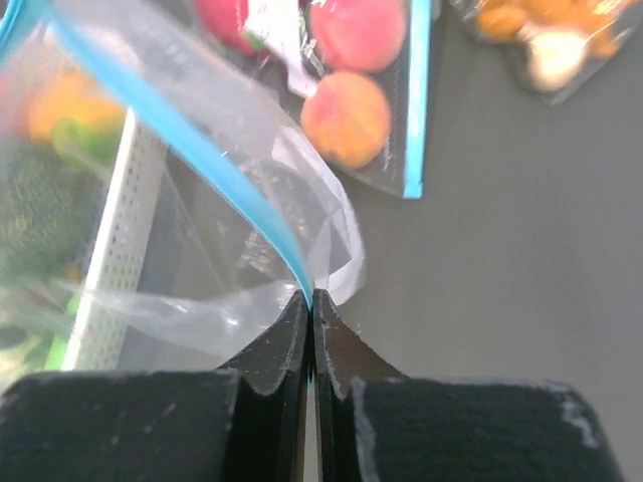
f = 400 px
**How far are point (414, 132) and point (414, 274) from each other (centimeters)?**
Approximately 11.6 centimetres.

**Can you tell how far point (127, 443) is from the camera (centimeters)?**
Approximately 3.0 centimetres.

**How far into the scene is point (414, 274), counting from the camera (centimeters)?**
Approximately 32.7 centimetres.

**Point (517, 341) — depth (centimeters)?**
Approximately 30.4 centimetres.

**Depth to point (54, 174), please. [centimeters]**
Approximately 31.3 centimetres.

**Where along the depth axis is point (28, 173), counting from the camera (centimeters)?**
Approximately 30.0 centimetres.

**What is the distance between the camera and point (429, 231) (centimeters)?**
Approximately 33.1 centimetres.

**Give me the range from the camera to point (414, 132). [centimeters]**
Approximately 31.7 centimetres.

